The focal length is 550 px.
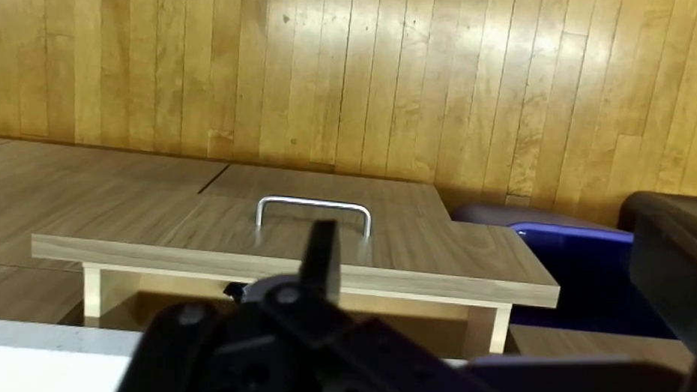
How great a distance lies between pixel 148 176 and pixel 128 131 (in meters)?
0.288

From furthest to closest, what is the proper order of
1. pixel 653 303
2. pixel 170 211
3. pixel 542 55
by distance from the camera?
pixel 542 55
pixel 170 211
pixel 653 303

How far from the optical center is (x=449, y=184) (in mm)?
1274

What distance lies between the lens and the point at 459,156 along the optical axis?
4.118 ft

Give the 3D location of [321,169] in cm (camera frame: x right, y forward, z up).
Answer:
(-6.1, 126.9, 6.1)

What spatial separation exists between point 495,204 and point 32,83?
1065 millimetres

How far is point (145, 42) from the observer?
1205 mm

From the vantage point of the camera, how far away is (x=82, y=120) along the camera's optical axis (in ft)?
4.089

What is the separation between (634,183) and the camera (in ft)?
4.139

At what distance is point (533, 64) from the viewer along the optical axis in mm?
1193

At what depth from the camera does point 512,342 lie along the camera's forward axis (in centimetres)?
56.2

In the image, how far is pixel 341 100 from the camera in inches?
48.34

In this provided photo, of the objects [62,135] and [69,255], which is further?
[62,135]

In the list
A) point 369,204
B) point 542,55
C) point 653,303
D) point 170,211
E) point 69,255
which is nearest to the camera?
point 653,303

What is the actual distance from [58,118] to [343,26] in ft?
2.155

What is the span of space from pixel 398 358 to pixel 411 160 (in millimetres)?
1183

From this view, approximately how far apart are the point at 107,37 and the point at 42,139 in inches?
10.70

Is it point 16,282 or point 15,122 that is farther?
point 15,122

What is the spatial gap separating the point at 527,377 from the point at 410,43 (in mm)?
1163

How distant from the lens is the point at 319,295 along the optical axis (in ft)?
0.391

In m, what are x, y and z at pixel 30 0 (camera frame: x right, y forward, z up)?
(-0.665, 1.190, 0.412)

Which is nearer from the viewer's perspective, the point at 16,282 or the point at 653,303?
the point at 653,303

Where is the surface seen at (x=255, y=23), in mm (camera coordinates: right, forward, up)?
(-198, 1191, 372)
